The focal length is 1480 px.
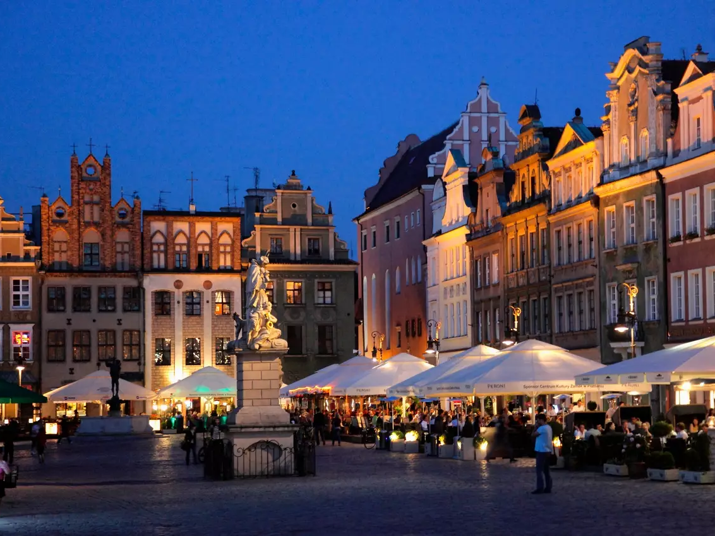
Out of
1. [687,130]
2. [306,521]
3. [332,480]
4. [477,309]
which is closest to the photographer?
[306,521]

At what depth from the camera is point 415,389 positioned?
44.2m

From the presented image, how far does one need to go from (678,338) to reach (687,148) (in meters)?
6.28

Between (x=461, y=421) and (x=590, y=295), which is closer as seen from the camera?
(x=461, y=421)

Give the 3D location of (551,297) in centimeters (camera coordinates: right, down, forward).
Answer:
(806, 121, 6153)

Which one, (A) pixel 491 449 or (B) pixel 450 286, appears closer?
(A) pixel 491 449

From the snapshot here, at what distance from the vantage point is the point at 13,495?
31.0 m

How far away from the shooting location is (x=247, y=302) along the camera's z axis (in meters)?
35.0

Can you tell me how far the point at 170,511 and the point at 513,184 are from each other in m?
44.7

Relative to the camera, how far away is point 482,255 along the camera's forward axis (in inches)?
2793

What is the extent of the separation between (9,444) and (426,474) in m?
14.8

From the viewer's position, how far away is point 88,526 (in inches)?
871

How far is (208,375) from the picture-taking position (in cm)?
6952

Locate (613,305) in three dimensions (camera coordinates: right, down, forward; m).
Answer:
(9.47, 1.38, 54.62)

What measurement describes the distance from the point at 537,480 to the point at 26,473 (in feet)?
62.7

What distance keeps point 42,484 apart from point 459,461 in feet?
38.6

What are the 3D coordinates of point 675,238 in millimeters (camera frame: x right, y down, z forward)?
(10607, -969, 49210)

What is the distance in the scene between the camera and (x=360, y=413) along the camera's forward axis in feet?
228

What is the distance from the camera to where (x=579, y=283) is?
5807 cm

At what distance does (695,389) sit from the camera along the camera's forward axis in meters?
42.9

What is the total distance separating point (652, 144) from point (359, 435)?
1862 centimetres

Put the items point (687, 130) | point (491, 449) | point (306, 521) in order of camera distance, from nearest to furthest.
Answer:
1. point (306, 521)
2. point (491, 449)
3. point (687, 130)

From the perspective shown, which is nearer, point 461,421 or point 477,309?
point 461,421
